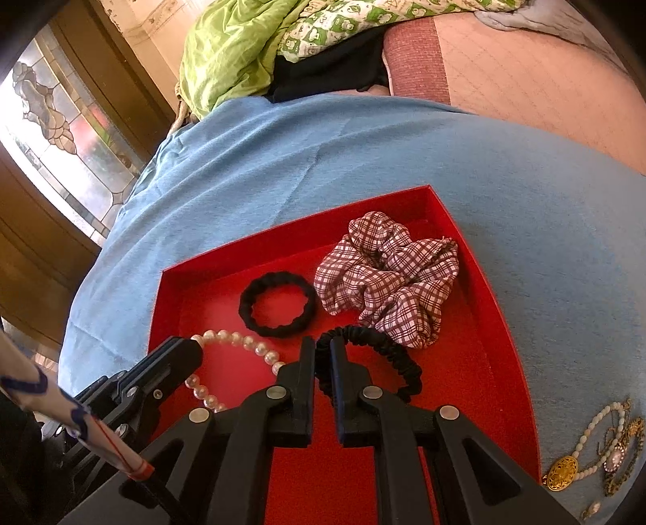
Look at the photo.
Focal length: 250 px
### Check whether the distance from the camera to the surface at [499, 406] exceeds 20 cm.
no

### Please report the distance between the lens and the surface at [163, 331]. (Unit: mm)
172

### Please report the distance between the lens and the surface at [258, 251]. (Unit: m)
0.194

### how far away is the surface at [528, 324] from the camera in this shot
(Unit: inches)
4.8

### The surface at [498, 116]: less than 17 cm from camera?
no

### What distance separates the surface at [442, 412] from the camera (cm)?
6.2

